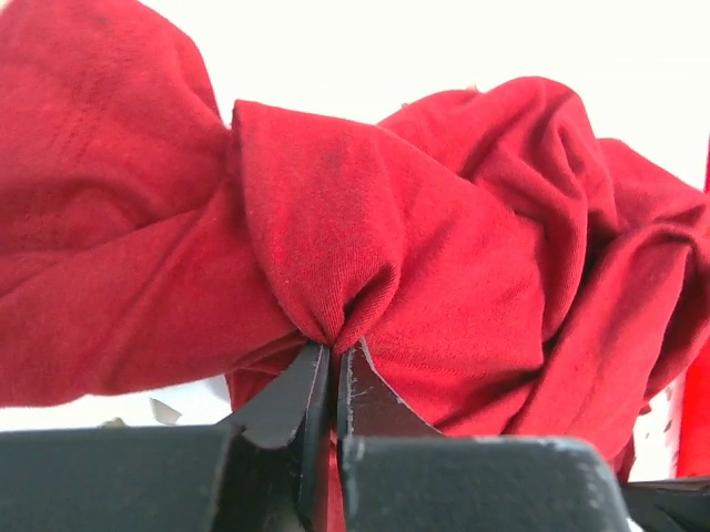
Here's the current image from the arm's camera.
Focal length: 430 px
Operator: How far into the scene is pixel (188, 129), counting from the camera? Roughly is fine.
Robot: approximately 13 centimeters
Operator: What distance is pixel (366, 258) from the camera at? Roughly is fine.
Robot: approximately 12 centimeters
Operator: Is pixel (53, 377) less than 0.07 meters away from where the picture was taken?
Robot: nope
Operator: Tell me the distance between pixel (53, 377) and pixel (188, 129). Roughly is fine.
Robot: approximately 8 centimeters
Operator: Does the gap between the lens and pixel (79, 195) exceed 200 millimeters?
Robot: nope
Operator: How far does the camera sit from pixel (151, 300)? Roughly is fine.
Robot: approximately 12 centimeters
